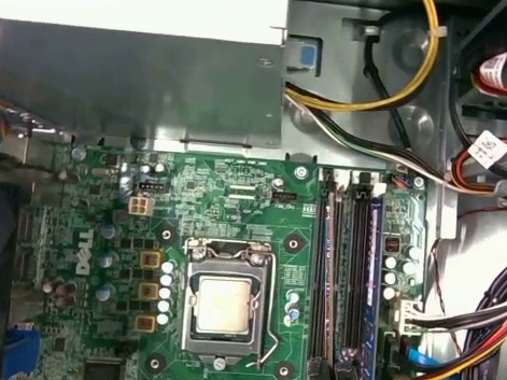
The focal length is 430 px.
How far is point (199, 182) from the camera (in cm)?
25.5
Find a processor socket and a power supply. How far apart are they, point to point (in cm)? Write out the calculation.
Processor socket: pixel (226, 305), depth ≈ 24.5 cm
Power supply: pixel (125, 9), depth ≈ 11.6 cm
Gap across the image ≈ 11.1 cm
Depth gap = 24.5 - 11.6 = 12.9 cm
Total distance = √(gap across the image² + depth gap²) = √(11.1² + 12.9²) = 17.0 cm
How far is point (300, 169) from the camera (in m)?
0.26
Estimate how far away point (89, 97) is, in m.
0.18
